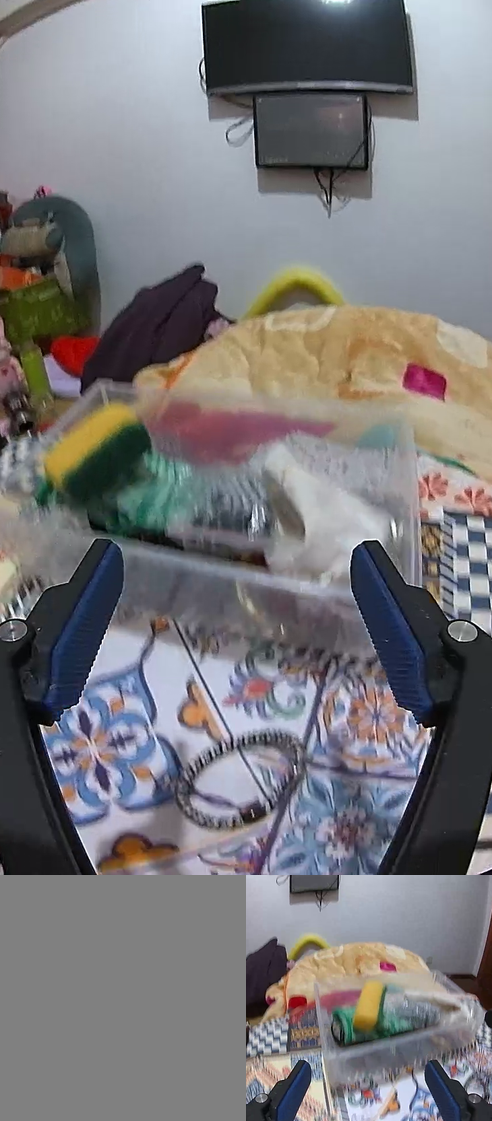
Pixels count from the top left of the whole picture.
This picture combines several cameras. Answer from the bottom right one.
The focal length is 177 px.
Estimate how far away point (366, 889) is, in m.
1.250
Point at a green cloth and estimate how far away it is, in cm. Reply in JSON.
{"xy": [346, 1017], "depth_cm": 21.5}
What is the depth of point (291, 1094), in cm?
7.8
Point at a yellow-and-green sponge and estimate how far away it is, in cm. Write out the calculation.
Pixel: (369, 1006)
Edges: (357, 1003), (380, 1008)
Size in the image = √((380 − 357)² + (1008 − 1003)²) = 24 px
True size ≈ 2.7 cm
Depth = focal length × true size / size in the image = 177 × 2.7 / 24 = 19.9 cm
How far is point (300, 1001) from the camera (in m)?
0.616
